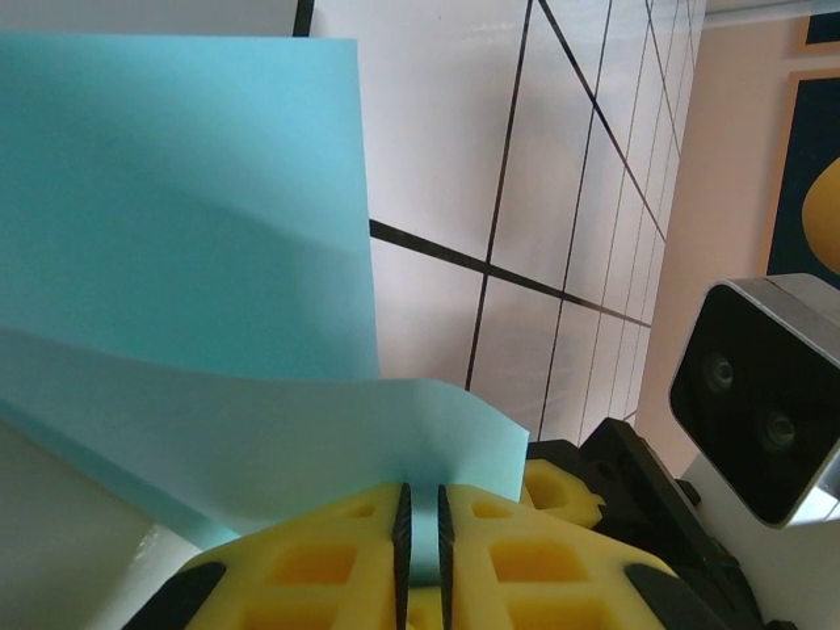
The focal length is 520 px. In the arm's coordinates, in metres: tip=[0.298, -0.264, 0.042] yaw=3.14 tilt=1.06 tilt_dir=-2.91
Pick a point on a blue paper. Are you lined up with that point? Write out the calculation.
Blue paper: pixel (185, 197)
Where the gripper would land if lowered straight down: (425, 507)
Error right in the image ≈ -0.019 m
Error up in the image ≈ 0.055 m
Image right, in the arm's axes = (cos(yaw), sin(yaw)) = (cos(3.14), sin(3.14)) = (-1.000, 0.002)
Image up, in the arm's axes = (-sin(yaw), cos(yaw)) = (-0.002, -1.000)
Move = error right × image right + error up × image up = -0.019 × (-1.000, 0.002) + 0.055 × (-0.002, -1.000) = (0.019, -0.055) m
New position = tip + move = (0.298, -0.264) + (0.019, -0.055) = (0.317, -0.319) m
Length of the move = √(0.019² + (-0.055)²) = 0.058 m
Lined up (within 0.02 m)? 0.058 ≥ 0.02, so no
